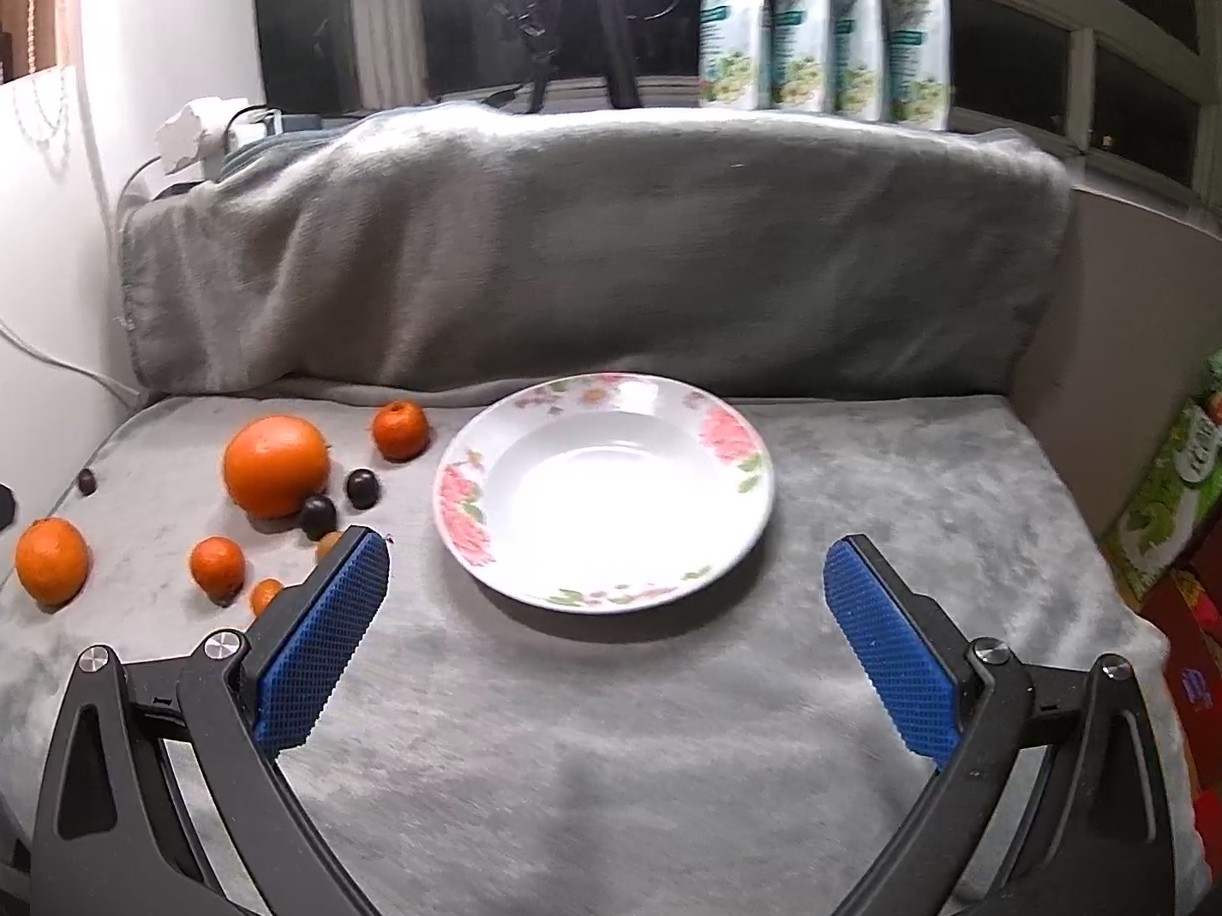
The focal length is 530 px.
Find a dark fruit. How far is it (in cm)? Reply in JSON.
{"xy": [363, 487], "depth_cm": 29.7}
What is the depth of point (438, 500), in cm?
26.2
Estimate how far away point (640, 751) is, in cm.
17.3
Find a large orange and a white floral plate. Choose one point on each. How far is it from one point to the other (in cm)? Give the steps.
Large orange: at (278, 464), depth ≈ 27.2 cm
White floral plate: at (591, 492), depth ≈ 29.8 cm
Gap in the image plane ≈ 18.9 cm
Depth gap = 29.8 - 27.2 = 2.6 cm
Distance = √(gap in the image plane² + depth gap²) = √(18.9² + 2.6²) = 19.1 cm
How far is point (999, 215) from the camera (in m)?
0.27
